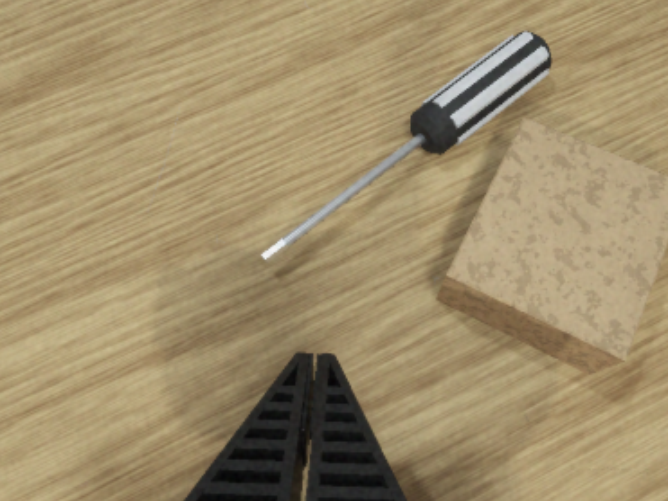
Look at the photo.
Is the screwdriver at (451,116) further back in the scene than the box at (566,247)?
yes

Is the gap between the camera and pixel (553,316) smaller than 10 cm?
no

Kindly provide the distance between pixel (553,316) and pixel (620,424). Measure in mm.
53 mm

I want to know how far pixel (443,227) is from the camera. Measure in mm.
227 mm

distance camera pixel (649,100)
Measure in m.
0.242 m

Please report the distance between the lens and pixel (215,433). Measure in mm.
205 mm

